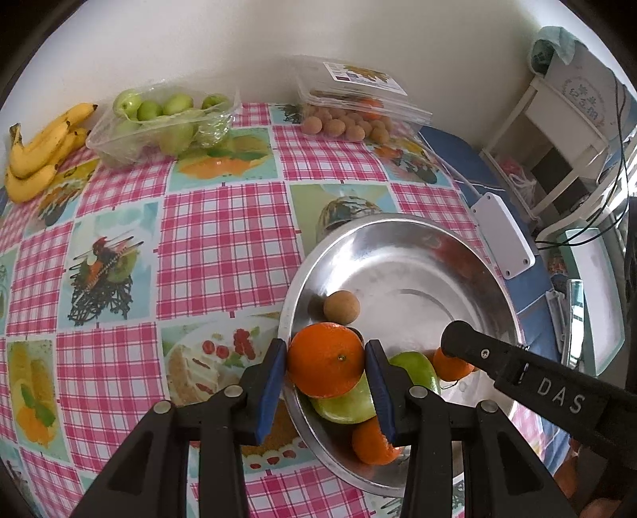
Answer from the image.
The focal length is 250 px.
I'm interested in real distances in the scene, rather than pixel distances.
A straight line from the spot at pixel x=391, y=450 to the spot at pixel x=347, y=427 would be 4 cm long.
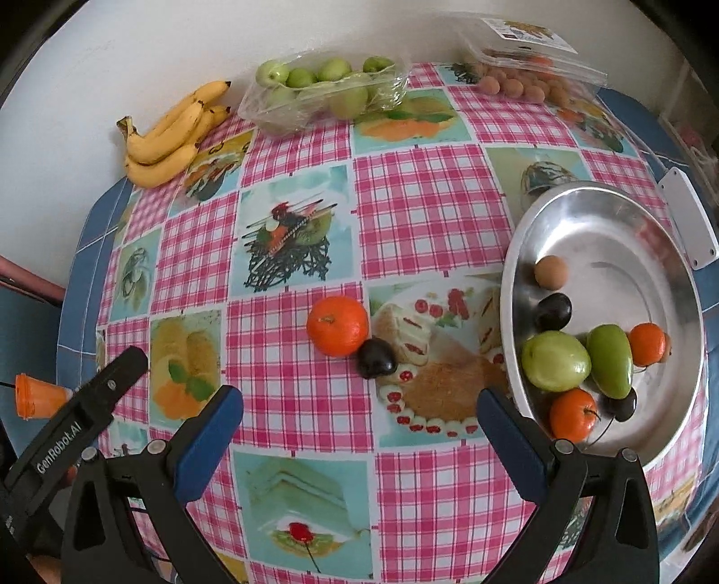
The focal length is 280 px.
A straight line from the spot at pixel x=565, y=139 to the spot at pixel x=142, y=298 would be 52 cm long.
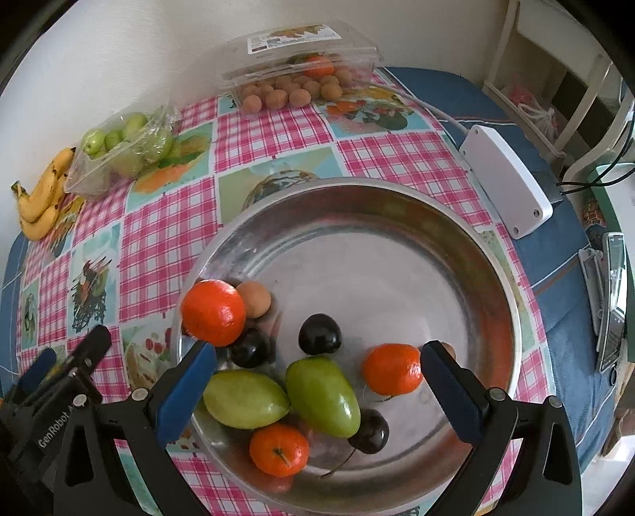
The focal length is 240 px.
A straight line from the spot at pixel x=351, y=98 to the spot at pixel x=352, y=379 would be 31 cm long.
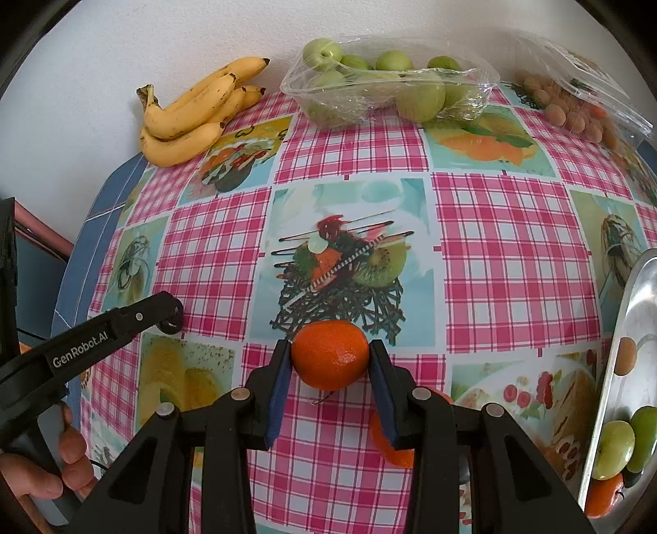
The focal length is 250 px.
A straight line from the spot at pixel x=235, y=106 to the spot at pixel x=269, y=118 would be 5 cm long.
